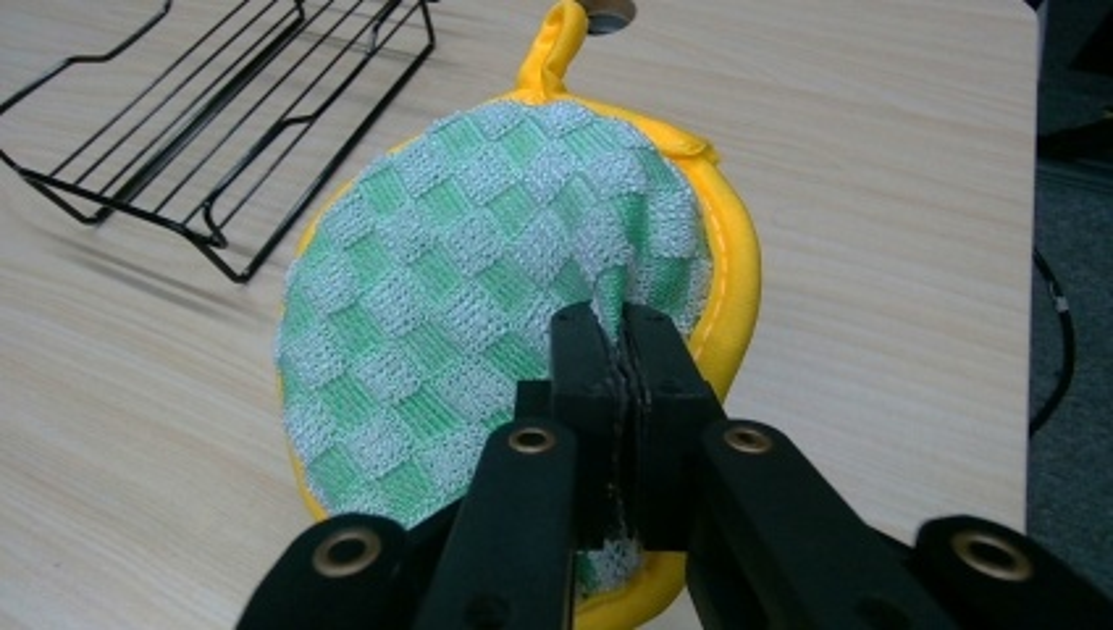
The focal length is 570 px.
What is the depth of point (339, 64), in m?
0.362
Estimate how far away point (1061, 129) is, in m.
1.131
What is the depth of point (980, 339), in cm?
23.7
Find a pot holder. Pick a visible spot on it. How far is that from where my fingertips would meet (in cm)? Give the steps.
Where the fingertips would meet: pixel (600, 347), depth ~ 11.2 cm
Pot holder: pixel (555, 203), depth ~ 12.0 cm
Ahead = object depth - fingertip depth = 12.0 - 11.2 = 0.8 cm
Right of the fingertips ~ -0.9 cm
Down from the fingertips ~ -3.0 cm
Straight-line distance = sqrt(ahead**2 + right**2 + down**2) = sqrt(0.8**2 + (-0.9)**2 + (-3.0)**2) = 3.2 cm
